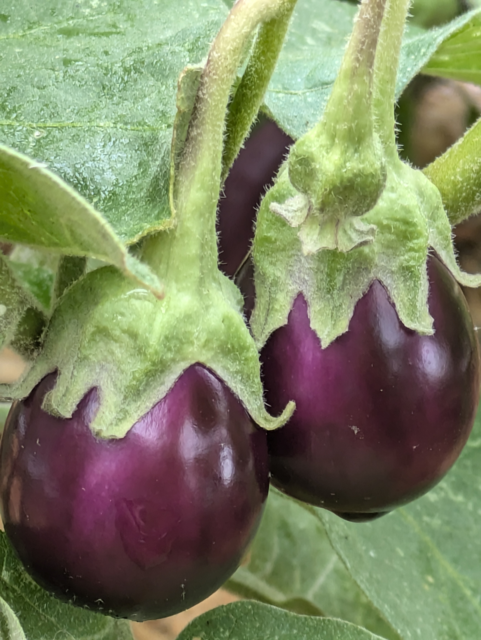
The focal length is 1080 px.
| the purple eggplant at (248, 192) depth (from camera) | 258 mm. |
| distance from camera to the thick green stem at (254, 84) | 203 mm. |
